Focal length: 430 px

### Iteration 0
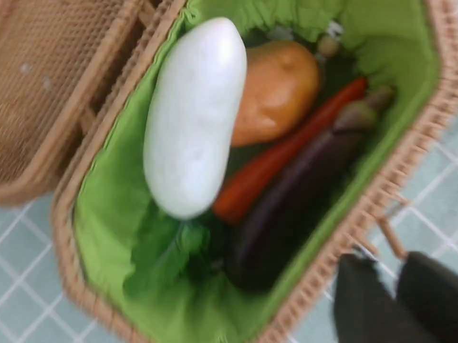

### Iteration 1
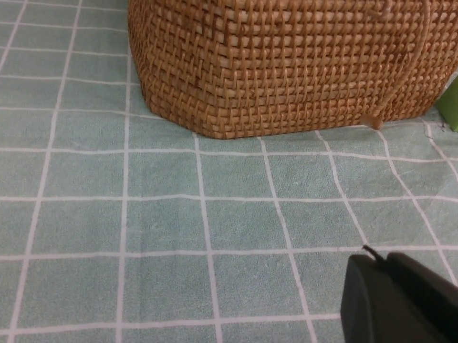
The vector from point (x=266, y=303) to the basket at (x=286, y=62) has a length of 5.8 inches.
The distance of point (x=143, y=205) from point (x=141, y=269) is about 1.7 inches.
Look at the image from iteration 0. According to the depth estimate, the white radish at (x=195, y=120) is 9.7 inches from the camera.
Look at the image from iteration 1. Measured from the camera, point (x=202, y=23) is 9.9 inches away.
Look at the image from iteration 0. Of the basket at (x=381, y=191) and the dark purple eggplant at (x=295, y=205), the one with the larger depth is the dark purple eggplant.
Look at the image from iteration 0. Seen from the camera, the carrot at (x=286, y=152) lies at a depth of 12.4 inches.
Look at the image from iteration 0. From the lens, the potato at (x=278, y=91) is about 11.3 inches away.
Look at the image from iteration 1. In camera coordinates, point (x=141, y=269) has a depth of 8.7 inches.
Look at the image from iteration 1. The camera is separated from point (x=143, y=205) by 9.9 inches.
